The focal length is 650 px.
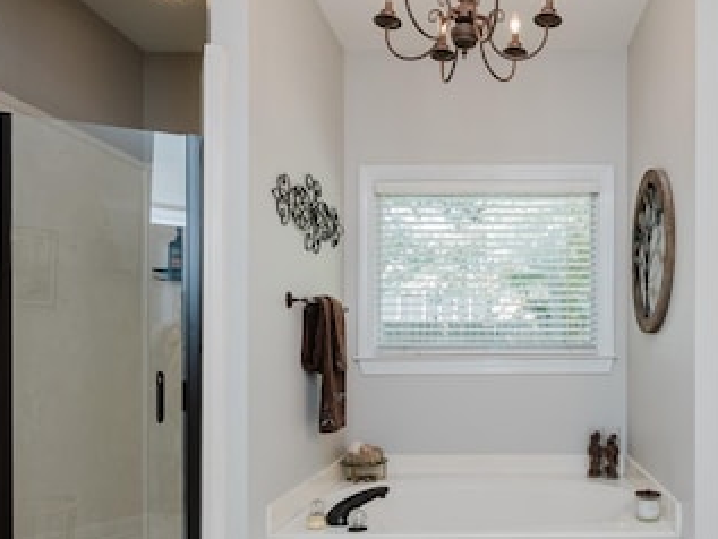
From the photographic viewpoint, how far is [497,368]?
331 cm

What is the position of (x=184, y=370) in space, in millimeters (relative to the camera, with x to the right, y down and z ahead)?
(-567, 347, 2224)

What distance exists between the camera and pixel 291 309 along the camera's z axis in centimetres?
268

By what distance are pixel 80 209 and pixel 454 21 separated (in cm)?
132

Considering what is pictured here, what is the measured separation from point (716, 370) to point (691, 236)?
18.6 inches

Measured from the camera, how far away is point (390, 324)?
11.3 ft

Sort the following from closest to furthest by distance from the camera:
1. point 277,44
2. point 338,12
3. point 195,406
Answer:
1. point 195,406
2. point 277,44
3. point 338,12

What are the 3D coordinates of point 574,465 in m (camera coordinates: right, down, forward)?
(1.14, 1.03, 3.19)

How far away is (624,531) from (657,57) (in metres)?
1.94

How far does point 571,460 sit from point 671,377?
104 cm

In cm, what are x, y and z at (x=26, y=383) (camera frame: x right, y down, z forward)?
(-100, 36, 209)

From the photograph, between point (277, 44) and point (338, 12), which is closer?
point (277, 44)

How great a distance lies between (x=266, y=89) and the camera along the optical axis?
8.16 ft

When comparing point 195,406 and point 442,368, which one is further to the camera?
point 442,368

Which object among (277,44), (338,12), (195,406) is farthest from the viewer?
(338,12)

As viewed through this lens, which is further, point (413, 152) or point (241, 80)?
point (413, 152)

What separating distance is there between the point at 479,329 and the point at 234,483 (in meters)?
1.66

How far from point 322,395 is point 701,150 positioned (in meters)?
1.72

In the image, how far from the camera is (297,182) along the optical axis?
280 centimetres

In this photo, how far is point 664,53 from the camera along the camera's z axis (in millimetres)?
2590

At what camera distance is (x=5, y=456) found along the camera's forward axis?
79.5 inches

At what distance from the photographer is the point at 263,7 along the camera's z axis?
250cm

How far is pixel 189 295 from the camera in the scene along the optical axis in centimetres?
223
